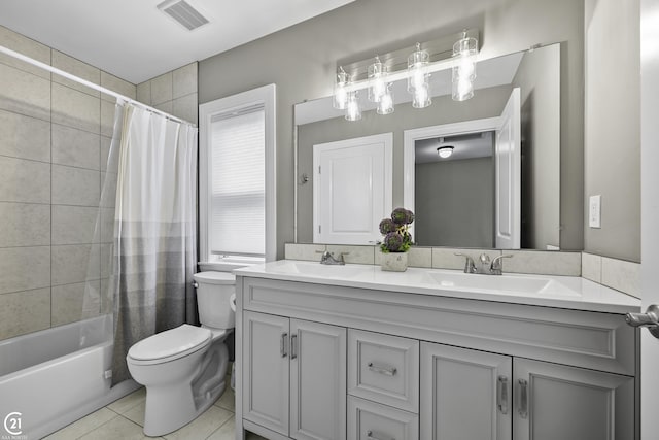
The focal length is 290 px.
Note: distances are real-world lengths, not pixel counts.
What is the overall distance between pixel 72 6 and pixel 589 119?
9.46ft

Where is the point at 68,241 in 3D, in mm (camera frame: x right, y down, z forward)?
(-2026, 168, 2232)

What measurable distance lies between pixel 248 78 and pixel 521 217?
2009 mm

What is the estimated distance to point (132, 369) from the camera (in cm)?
150

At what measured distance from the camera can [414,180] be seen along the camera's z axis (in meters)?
1.58

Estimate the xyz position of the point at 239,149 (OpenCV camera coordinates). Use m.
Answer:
(-0.71, -0.55, 2.26)

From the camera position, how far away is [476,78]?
4.80 ft

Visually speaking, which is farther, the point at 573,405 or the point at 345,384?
the point at 345,384

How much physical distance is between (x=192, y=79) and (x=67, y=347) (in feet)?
7.46

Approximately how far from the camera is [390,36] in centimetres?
167

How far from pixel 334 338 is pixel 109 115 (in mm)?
2723

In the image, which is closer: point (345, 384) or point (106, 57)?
point (345, 384)

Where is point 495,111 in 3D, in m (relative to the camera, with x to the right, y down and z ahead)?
(0.82, -0.54, 1.43)

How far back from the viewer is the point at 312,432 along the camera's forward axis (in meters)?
1.27

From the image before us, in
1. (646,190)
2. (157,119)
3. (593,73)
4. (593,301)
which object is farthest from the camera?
(157,119)

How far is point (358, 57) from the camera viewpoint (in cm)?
176

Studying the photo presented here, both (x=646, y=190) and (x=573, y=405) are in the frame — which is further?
(x=573, y=405)

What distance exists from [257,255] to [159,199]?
2.61ft

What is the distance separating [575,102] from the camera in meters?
1.29

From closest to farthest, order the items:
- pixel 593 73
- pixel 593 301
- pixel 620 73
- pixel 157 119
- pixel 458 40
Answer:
pixel 593 301 → pixel 620 73 → pixel 593 73 → pixel 458 40 → pixel 157 119

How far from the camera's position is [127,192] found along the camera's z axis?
1.83 metres

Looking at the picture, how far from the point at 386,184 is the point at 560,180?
800 millimetres

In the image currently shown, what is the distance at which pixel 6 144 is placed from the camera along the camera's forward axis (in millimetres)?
1921
